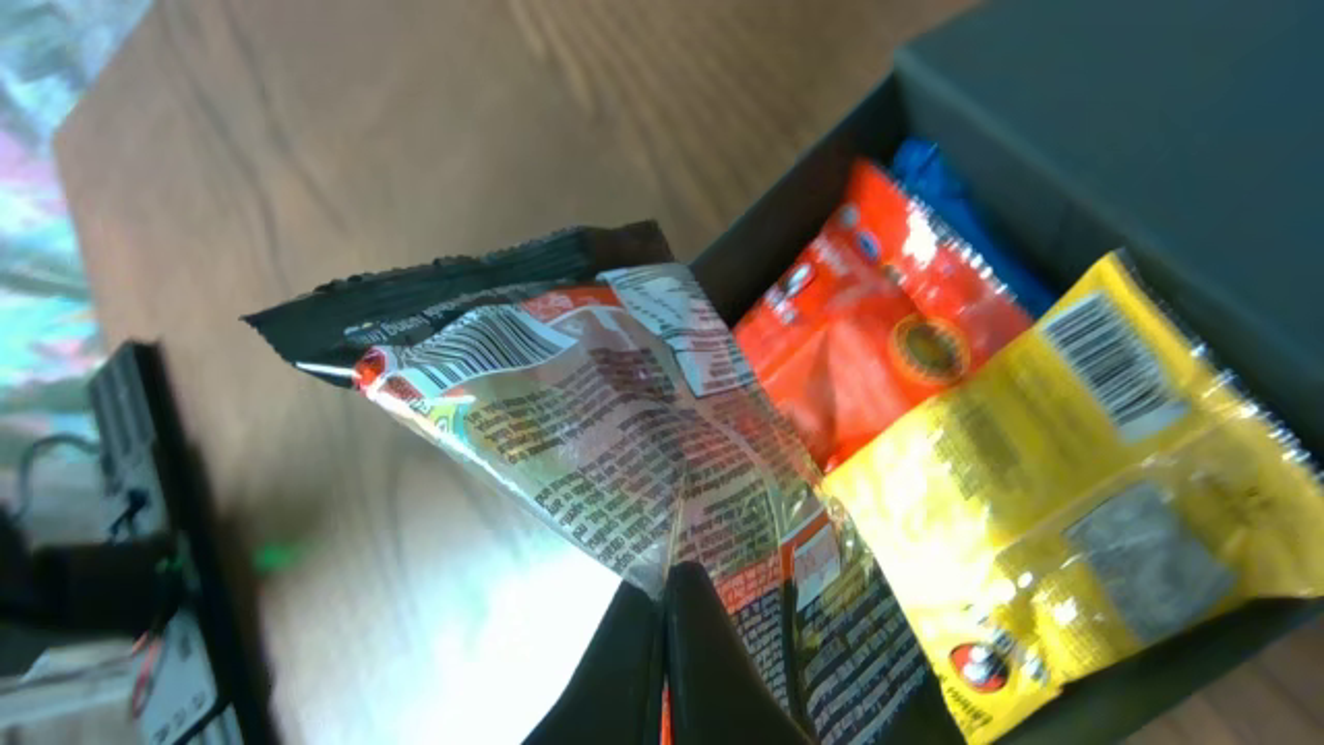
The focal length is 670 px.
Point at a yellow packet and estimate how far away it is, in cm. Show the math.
Location: (1082, 503)
Edge pixels: (999, 356), (1160, 640)
Size in pixels = sqrt((1160 - 999)**2 + (640 - 356)**2) = 326 px
Real size ~ 9.2 cm
Depth = focal length * real size / size in pixels = 670 * 9.2 / 326 = 18.9 cm
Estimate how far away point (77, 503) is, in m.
0.47
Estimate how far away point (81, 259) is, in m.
0.62
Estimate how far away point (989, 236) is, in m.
0.24
